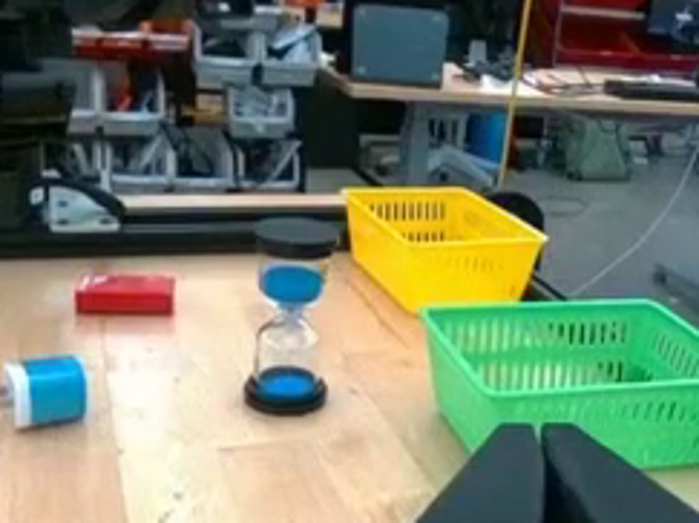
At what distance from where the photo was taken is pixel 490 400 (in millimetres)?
420

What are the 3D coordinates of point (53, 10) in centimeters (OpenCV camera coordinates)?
(-17.6, -15.1, 59.0)

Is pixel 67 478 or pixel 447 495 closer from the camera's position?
pixel 447 495

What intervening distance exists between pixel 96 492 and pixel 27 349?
0.553 ft

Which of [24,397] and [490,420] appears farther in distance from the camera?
[24,397]

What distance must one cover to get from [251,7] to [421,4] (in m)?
0.413

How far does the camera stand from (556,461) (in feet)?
0.299

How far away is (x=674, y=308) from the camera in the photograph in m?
3.047

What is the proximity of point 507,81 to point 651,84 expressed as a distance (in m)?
0.530

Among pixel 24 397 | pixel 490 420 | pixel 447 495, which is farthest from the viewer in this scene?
pixel 24 397

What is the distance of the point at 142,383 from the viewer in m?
0.536

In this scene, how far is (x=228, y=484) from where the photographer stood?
0.441 metres

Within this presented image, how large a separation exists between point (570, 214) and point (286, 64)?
7.077ft

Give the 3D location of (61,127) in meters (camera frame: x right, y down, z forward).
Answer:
(-0.213, -0.099, 0.729)

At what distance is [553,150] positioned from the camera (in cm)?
459.8

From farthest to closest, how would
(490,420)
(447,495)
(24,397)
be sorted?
(24,397), (490,420), (447,495)

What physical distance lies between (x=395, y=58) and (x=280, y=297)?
190.0 cm

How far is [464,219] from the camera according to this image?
77.4cm

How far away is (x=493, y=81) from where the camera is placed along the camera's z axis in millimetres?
2465

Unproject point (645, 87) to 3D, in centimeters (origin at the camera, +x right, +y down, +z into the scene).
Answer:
(87.1, -50.9, 268.0)

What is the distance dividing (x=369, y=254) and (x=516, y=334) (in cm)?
21.5

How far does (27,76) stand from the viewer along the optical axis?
687 millimetres
